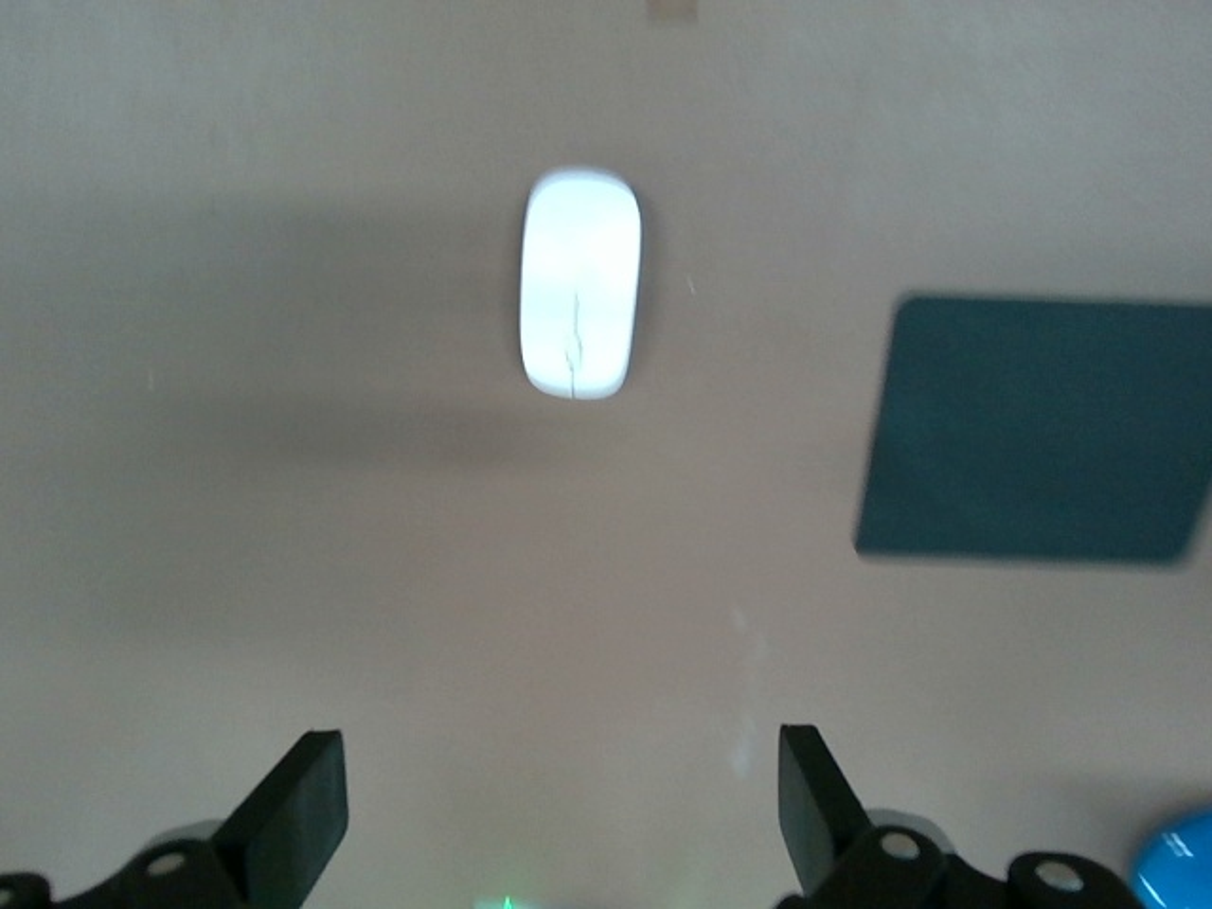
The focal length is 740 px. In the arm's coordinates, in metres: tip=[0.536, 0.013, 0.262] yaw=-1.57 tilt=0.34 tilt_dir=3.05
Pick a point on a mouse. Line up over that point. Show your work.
Mouse: pixel (580, 313)
Going straight down, the gripper lands at: (606, 382)
Error right in the image ≈ -0.012 m
Error up in the image ≈ 0.038 m
Image right, in the arm's axes = (cos(yaw), sin(yaw)) = (cos(-1.57), sin(-1.57)) = (0.001, -1.000)
Image up, in the arm's axes = (-sin(yaw), cos(yaw)) = (1.000, 0.001)
Move = error right * image right + error up * image up = -0.012 * (0.001, -1.000) + 0.038 * (1.000, 0.001) = (0.038, 0.012) m
Goal = tip + move = (0.536, 0.013) + (0.038, 0.012) = (0.574, 0.025) m
Distance to move = sqrt(0.038^2 + 0.012^2) = 0.040 m
Lined up to begin with (within 0.02 m)? 0.040 >= 0.02, so no
